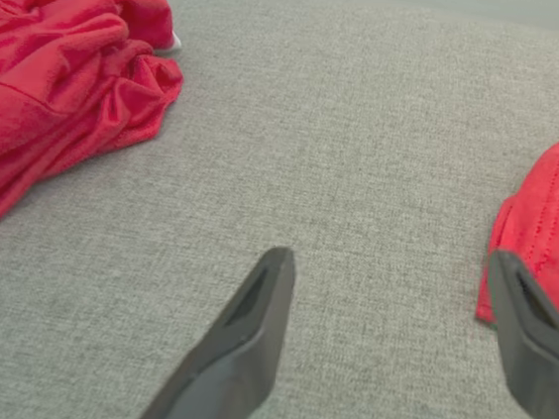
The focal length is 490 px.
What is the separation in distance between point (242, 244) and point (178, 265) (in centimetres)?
2.3

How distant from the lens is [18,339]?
158 mm

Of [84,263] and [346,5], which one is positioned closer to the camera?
[84,263]

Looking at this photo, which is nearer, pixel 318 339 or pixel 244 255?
pixel 318 339

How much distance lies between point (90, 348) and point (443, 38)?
274 millimetres

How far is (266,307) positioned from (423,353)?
78 millimetres

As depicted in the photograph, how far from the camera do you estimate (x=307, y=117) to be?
235 mm

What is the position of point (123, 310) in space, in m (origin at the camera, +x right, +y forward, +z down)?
(-0.049, 0.163, 0.032)

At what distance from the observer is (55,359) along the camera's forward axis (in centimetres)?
15.3

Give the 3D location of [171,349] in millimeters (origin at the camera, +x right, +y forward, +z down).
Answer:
(-32, 152, 42)

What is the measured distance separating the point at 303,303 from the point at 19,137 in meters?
0.110

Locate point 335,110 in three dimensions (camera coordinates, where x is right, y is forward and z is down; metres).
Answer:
(0.027, 0.238, -0.048)

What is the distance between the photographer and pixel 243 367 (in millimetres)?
81

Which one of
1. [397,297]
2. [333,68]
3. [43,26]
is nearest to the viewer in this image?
[397,297]

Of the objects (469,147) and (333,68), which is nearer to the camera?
(469,147)

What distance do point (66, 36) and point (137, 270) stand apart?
0.090 m

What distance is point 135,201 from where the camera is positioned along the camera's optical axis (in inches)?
7.74

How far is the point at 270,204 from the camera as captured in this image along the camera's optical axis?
0.632 feet

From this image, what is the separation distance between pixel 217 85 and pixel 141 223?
99mm

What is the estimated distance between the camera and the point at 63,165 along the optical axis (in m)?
0.203

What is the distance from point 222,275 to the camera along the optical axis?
0.169m

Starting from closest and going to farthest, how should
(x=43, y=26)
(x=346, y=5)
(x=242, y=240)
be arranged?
(x=242, y=240) → (x=43, y=26) → (x=346, y=5)

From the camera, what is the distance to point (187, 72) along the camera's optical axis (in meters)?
0.268
